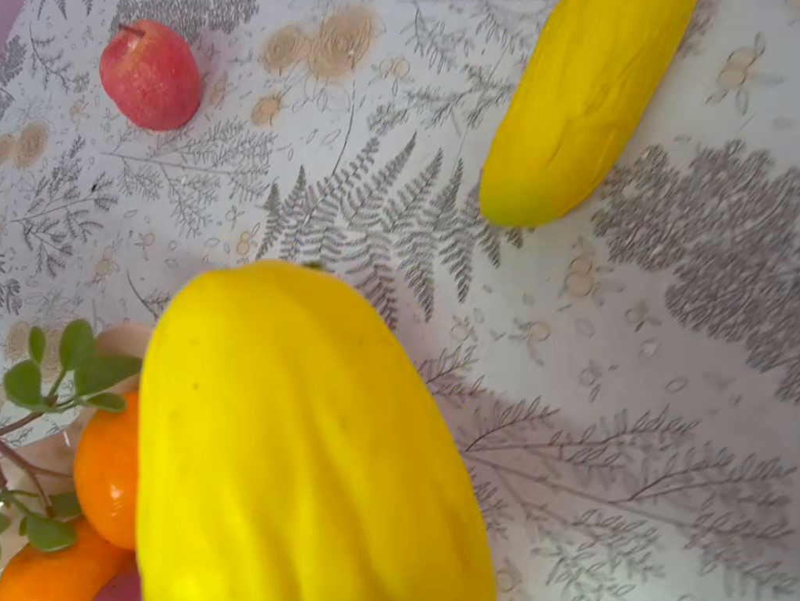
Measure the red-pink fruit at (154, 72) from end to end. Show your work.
Physical size ≈ 5.5 cm
Opposite edges: (124, 114), (182, 37)
Apparent size = √((182 - 124)² + (114 - 37)²) = 96 px
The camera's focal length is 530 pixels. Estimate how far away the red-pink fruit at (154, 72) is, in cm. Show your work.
Depth = focal length × physical size / apparent size = 530 × 5.5 / 96 = 30.4 cm
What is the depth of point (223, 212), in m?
0.32
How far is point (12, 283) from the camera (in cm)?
40.0
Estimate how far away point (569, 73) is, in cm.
19.5
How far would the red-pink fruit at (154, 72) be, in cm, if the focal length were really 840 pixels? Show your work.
Depth = focal length × physical size / apparent size = 840 × 5.5 / 96 = 48.1 cm
